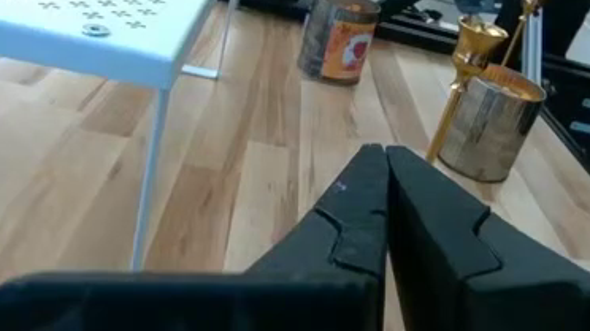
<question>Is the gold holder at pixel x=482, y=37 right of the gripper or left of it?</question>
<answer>right</answer>
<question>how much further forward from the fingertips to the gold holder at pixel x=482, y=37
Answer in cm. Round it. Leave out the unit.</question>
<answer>23</answer>
